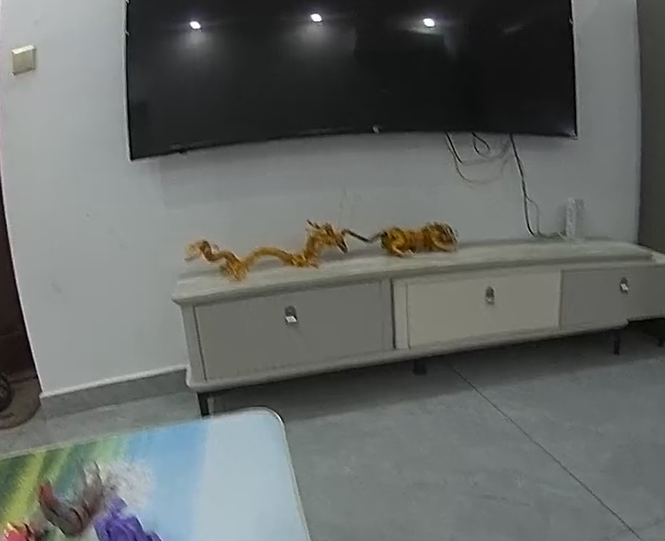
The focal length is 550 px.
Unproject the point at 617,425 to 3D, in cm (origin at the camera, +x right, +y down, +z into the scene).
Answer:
(81.4, 41.6, 136.6)

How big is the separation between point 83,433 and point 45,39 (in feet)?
4.388

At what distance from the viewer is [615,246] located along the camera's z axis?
196.9 centimetres

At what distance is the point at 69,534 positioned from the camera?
1.322 feet

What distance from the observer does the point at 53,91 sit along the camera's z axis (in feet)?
5.281

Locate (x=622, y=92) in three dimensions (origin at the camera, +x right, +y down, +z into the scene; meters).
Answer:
(1.158, -0.821, 1.999)

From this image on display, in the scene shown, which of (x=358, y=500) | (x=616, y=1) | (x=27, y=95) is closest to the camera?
(x=358, y=500)

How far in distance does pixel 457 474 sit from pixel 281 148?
3.808 ft

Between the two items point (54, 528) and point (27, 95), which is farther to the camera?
point (27, 95)

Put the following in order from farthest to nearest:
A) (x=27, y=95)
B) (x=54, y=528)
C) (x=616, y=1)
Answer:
(x=616, y=1)
(x=27, y=95)
(x=54, y=528)

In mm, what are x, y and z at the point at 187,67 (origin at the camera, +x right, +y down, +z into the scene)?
(-465, -659, 1618)

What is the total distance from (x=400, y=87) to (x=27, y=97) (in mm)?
1252

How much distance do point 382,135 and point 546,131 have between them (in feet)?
2.006

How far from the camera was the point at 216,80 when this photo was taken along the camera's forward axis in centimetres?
164.8

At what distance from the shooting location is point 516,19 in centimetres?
178.2

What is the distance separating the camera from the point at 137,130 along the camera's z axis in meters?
1.624

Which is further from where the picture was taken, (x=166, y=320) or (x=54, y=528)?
(x=166, y=320)

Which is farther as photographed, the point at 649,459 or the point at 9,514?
the point at 649,459

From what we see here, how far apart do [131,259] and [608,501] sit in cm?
159.0

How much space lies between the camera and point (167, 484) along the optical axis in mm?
474

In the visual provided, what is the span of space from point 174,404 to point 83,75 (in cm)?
116.6

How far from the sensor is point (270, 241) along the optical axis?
6.049ft

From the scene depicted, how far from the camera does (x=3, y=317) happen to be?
7.351ft
